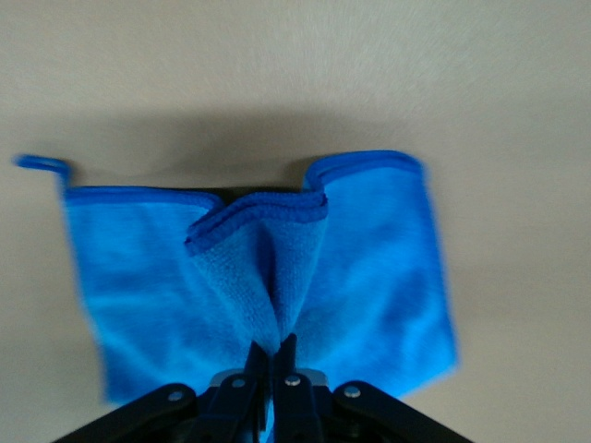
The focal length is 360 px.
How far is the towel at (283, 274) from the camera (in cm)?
19.9
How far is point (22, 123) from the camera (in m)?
0.18
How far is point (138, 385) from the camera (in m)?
0.21
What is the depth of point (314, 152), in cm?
18.6
